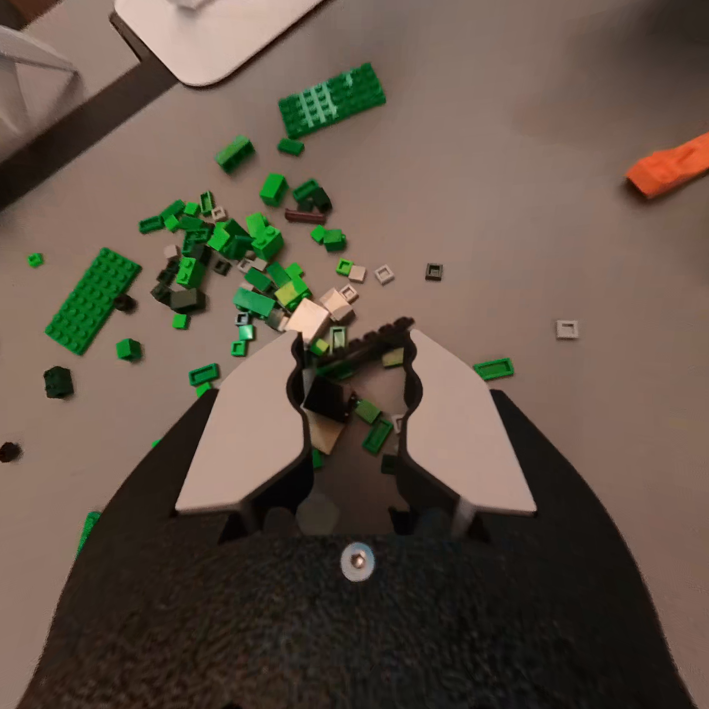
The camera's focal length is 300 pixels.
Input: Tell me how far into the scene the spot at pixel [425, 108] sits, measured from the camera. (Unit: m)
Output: 0.178 meters
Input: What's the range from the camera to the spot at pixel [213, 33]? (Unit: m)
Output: 0.221 meters
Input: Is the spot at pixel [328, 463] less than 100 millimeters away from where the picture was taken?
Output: no
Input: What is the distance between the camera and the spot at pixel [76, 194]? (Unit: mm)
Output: 211 millimeters
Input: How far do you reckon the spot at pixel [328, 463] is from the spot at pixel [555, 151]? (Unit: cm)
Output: 19.9 centimeters
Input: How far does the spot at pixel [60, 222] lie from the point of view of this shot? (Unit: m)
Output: 0.207 meters
